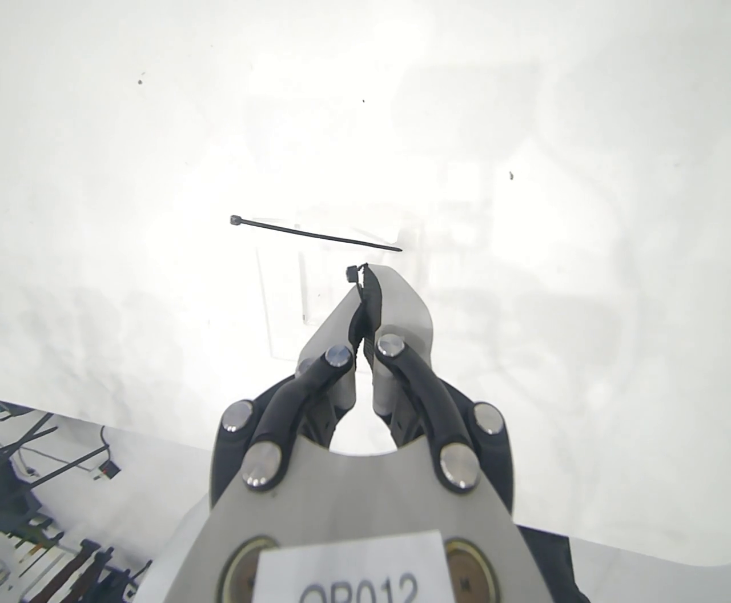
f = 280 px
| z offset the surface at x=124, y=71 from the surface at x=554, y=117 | 4 centimetres |
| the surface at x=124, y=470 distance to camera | 211 centimetres |
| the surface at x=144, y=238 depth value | 22 centimetres |
